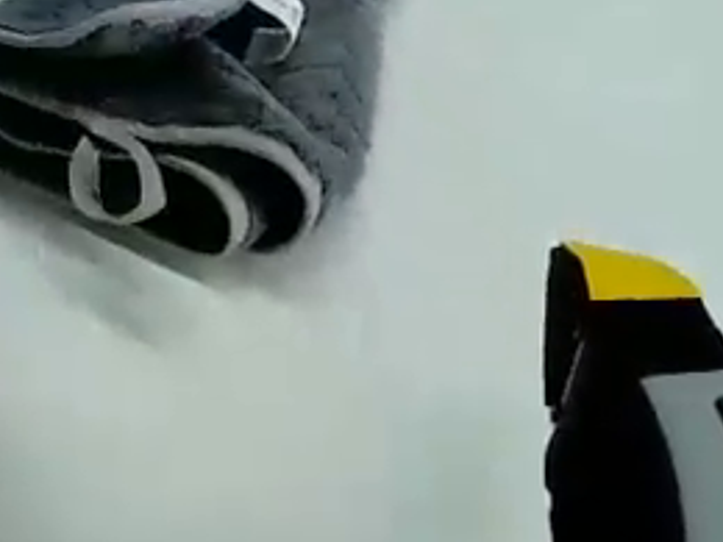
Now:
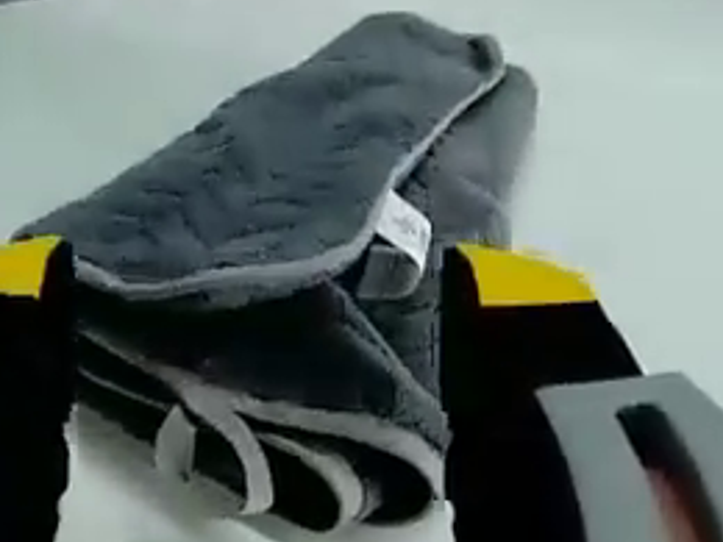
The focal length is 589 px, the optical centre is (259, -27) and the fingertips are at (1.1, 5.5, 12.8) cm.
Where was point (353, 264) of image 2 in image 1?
[229, 20]
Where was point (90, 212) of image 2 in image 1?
[8, 6]
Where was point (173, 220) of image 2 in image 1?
[77, 4]
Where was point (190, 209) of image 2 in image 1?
out of view
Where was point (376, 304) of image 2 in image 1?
[258, 67]
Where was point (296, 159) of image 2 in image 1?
out of view
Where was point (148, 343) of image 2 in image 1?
[58, 90]
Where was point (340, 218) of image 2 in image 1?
out of view
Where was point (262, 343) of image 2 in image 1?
[153, 85]
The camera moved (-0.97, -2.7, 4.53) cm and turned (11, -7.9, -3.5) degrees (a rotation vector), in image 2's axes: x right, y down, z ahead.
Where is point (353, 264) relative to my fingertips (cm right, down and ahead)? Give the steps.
In image 1: (229, 20)
Lens distortion: too large to triangulate
Depth: about 17.0 cm
Right of the camera: about 3.0 cm
Down from the camera: about 9.3 cm
Offset = (right, down, depth) - fingertips = (3.0, 9.3, 17.0) - (1.1, 5.5, 12.8) = (1.9, 3.8, 4.2) cm
Between the fingers? no
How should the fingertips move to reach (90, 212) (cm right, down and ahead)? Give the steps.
In image 1: (8, 6)
Lens distortion: too large to triangulate
Depth: about 18.0 cm
Right of the camera: about -5.6 cm
Down from the camera: about 8.0 cm
Offset = (right, down, depth) - fingertips = (-5.6, 8.0, 18.0) - (1.1, 5.5, 12.8) = (-6.7, 2.5, 5.2) cm
Between the fingers? no
